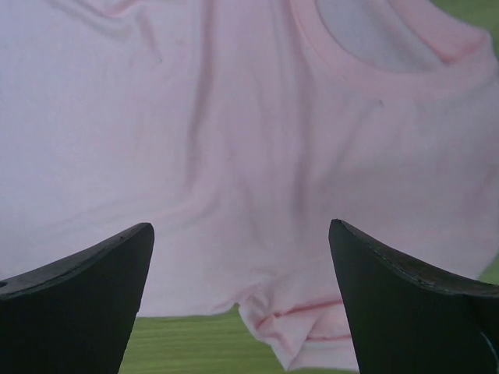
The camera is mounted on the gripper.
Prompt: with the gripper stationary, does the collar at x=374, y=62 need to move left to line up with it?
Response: Yes.

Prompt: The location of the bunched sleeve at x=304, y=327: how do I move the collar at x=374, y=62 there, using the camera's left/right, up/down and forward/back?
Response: Left 1.6in, then down 8.5in, then forward 2.1in.

